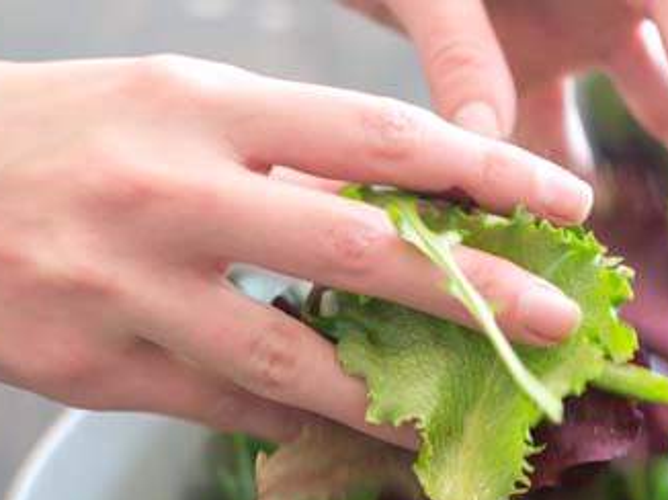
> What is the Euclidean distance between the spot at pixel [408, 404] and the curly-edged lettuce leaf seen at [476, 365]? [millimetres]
16 millimetres
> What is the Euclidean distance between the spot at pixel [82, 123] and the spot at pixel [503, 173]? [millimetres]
86 millimetres
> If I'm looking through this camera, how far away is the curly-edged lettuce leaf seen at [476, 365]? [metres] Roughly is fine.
0.50 metres
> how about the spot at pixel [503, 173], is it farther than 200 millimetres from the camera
Yes
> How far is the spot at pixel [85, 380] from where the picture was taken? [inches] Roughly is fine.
21 inches
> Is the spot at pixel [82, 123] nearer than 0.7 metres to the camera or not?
Yes
